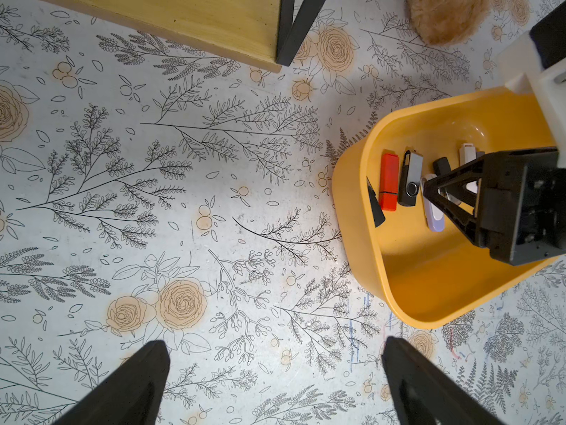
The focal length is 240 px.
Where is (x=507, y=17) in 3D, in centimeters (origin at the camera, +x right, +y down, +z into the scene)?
(28.6, -23.3, 32.2)

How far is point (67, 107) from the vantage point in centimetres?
16.6

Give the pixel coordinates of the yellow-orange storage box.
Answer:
[362, 227]

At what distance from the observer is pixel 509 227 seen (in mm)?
164

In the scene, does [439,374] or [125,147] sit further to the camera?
[125,147]

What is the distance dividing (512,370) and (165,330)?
1.427 feet

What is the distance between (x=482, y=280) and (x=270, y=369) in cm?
21.2

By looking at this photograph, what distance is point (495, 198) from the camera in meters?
0.17

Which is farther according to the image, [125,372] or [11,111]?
[11,111]

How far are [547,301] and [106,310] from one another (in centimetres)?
53.8

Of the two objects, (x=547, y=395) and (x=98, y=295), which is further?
(x=547, y=395)

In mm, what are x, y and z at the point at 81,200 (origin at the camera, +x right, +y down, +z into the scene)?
(-150, -8, 169)

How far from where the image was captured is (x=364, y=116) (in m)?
0.25

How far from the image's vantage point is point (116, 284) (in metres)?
0.18

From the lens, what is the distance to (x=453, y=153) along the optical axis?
11.39 inches

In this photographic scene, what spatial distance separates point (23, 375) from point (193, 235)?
14.6 cm

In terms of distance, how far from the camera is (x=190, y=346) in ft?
0.64

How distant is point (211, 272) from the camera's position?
202 mm
